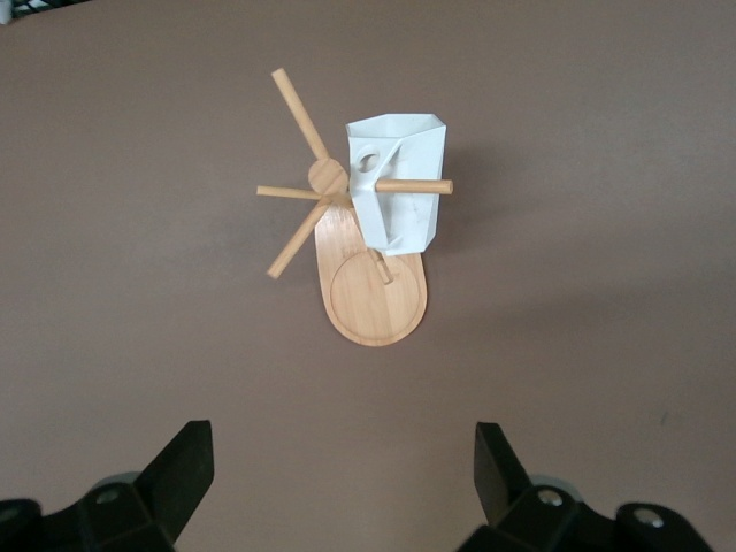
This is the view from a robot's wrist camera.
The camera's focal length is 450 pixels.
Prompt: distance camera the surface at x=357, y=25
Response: 571 mm

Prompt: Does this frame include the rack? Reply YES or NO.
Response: YES

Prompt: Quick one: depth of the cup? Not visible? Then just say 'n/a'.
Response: 318 mm

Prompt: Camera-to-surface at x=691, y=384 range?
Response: 593 mm

